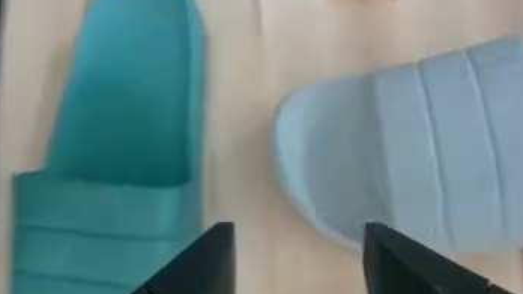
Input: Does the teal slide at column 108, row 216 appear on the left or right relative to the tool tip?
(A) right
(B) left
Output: B
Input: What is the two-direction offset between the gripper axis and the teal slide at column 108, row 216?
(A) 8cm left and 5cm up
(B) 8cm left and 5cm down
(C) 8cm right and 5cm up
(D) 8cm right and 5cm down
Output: B
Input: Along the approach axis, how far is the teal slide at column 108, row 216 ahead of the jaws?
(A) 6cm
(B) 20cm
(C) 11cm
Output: C
